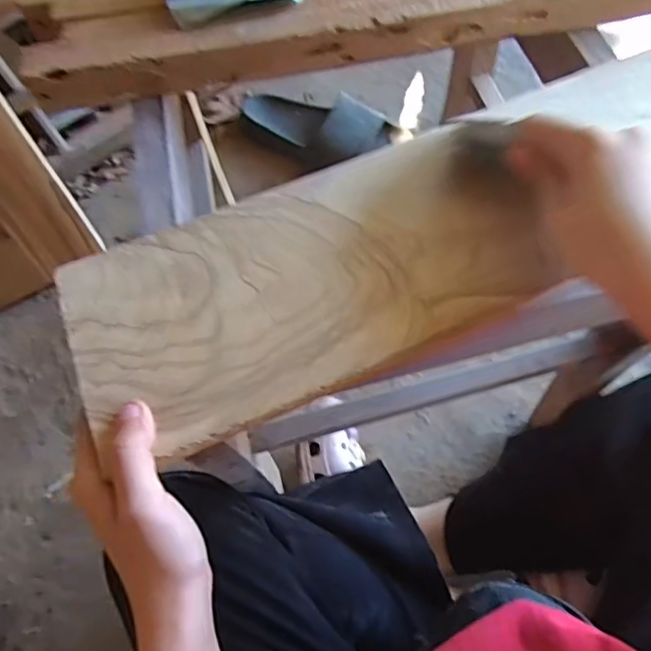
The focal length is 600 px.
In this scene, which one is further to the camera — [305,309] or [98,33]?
[98,33]

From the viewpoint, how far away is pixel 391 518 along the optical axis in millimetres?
585

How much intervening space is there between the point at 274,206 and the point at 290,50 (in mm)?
121

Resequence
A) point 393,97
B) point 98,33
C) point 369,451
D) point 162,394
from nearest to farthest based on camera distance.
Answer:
point 162,394 → point 98,33 → point 369,451 → point 393,97

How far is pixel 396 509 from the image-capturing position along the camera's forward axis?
0.591 meters

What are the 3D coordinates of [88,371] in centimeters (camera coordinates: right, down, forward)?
(-12.5, 2.4, 32.0)

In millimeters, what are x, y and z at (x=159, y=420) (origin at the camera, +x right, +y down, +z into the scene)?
(-84, 48, 307)

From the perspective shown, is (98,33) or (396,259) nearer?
(396,259)

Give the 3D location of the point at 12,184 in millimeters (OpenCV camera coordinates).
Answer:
(-384, -173, 746)

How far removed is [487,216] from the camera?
1.113 feet

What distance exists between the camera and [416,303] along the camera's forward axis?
0.330 metres

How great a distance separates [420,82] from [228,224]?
748mm

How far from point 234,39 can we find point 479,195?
7.60 inches

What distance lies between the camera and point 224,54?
1.306 feet

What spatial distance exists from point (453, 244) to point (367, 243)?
0.163 feet

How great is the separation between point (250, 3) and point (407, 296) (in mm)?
231

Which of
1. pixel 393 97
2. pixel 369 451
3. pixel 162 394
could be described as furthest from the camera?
pixel 393 97

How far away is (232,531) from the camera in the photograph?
0.501 m

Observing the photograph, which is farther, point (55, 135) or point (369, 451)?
point (55, 135)

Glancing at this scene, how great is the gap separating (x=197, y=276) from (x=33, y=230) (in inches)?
21.80

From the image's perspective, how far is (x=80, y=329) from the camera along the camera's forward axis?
332 mm

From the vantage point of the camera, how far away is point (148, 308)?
33.6 centimetres

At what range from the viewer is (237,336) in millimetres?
327
